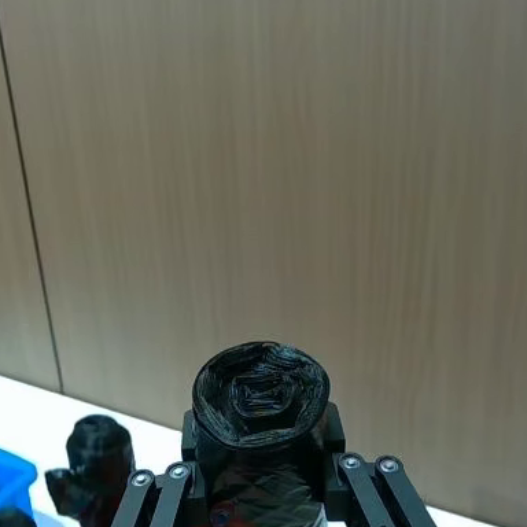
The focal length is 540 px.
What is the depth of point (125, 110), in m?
0.52
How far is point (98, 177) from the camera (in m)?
0.56
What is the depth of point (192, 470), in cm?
14.1
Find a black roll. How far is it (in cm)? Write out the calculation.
Location: (261, 393)
Endpoints: (198, 443), (321, 435)
Size in the image = √((321 − 198)² + (443 − 435)²) = 123 px
Real size ≈ 3.1 cm
Depth = focal length × real size ÷ size in the image = 540 × 3.1 ÷ 123 = 13.6 cm
